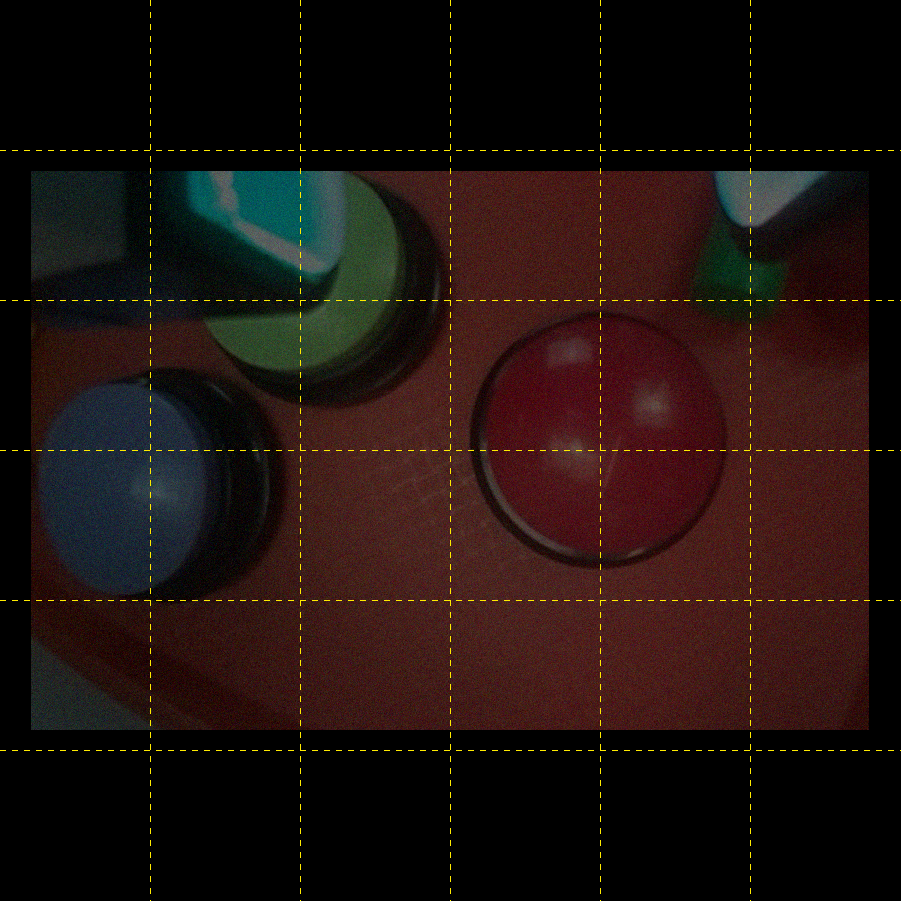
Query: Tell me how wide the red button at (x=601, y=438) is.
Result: about 78mm
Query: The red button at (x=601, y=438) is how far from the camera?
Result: about 148mm
